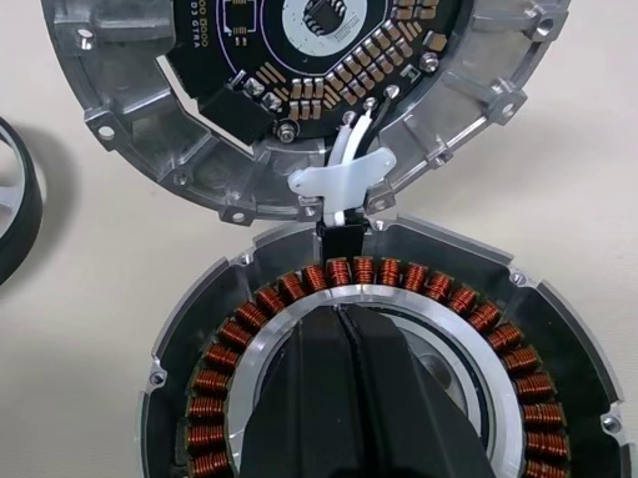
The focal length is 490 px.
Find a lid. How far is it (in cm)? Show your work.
Position in the image: (224, 76)
Edges: (76, 96), (525, 96)
Size in pixels = 525 - 76 = 449 px
Real size ~ 8.9 cm
Distance from the camera = focal length * real size / size in pixels = 490 * 8.9 / 449 = 9.7 cm
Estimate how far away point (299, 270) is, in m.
0.124
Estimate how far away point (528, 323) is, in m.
0.109
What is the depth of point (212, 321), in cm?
11.5
